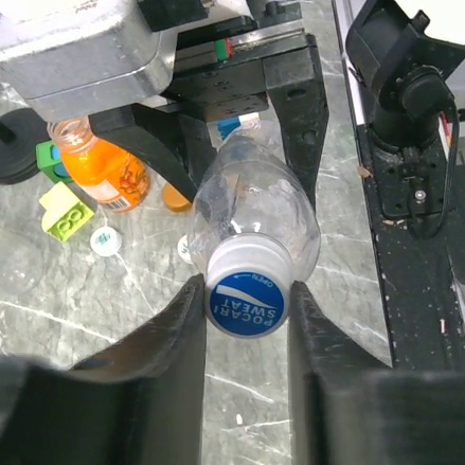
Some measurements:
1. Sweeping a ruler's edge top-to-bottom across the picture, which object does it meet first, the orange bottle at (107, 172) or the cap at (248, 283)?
The orange bottle
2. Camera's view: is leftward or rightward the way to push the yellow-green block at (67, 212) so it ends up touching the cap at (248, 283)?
Rightward
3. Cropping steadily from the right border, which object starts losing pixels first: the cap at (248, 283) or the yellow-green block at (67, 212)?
The cap
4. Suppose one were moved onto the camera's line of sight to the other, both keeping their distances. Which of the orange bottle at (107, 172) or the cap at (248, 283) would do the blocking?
The cap
